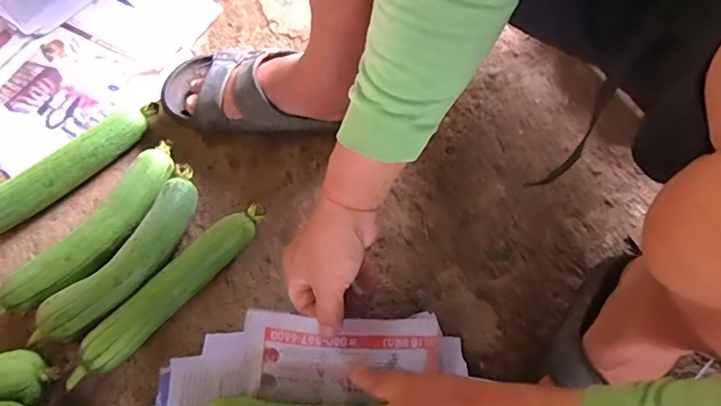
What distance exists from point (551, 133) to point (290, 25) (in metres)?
0.40

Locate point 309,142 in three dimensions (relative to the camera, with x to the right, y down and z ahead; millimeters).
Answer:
(-65, -78, 626)

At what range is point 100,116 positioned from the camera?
0.64 meters

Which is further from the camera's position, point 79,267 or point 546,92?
point 546,92

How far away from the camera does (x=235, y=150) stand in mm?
617

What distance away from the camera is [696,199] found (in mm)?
187

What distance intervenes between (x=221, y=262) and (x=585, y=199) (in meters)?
0.46

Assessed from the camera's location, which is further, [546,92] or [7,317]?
[546,92]

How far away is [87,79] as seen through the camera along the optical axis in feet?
2.17

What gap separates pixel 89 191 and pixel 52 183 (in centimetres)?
4.2

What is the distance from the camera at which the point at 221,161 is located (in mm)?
616

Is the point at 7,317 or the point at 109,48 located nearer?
the point at 7,317

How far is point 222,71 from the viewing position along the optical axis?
596 mm

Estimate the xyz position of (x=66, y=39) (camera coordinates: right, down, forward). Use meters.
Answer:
(-0.418, -0.232, 0.691)

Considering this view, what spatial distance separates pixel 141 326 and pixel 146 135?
0.26m

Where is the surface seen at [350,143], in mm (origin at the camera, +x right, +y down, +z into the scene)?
(-8, -50, 408)

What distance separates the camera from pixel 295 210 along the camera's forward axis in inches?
23.47

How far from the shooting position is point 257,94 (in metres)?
0.57

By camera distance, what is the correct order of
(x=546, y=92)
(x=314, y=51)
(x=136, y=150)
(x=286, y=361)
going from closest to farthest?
1. (x=286, y=361)
2. (x=314, y=51)
3. (x=136, y=150)
4. (x=546, y=92)

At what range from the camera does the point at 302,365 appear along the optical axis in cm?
49.4

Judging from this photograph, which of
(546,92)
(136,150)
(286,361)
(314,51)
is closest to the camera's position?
(286,361)

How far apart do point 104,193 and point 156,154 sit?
89mm

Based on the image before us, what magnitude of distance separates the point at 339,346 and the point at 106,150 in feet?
1.20
